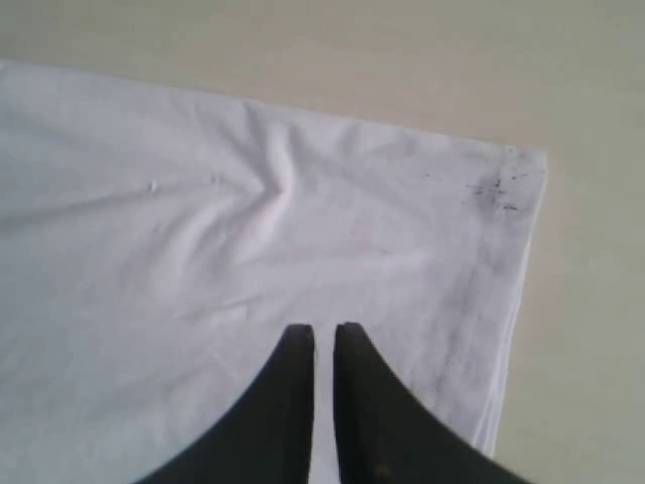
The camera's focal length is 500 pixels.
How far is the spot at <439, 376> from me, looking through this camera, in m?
0.241 m
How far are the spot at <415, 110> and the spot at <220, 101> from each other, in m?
0.108 m
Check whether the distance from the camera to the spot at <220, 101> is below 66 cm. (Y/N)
Y
